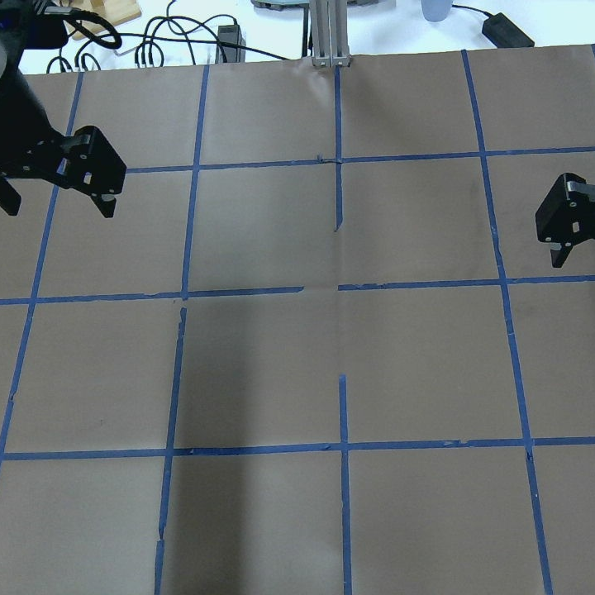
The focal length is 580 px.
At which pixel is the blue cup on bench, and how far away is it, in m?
(435, 11), 1.190 m
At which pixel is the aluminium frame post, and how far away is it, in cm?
(330, 18), 97.3 cm
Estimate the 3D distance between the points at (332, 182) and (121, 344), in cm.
42.3
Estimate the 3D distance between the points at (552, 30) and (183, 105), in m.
0.758
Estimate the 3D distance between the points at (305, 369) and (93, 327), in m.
0.331
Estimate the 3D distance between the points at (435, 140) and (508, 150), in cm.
12.4
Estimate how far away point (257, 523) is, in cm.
74.8
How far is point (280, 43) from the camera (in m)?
1.216
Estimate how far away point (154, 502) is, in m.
0.769
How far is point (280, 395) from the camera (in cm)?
82.5
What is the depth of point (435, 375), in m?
0.823
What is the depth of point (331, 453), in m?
0.779
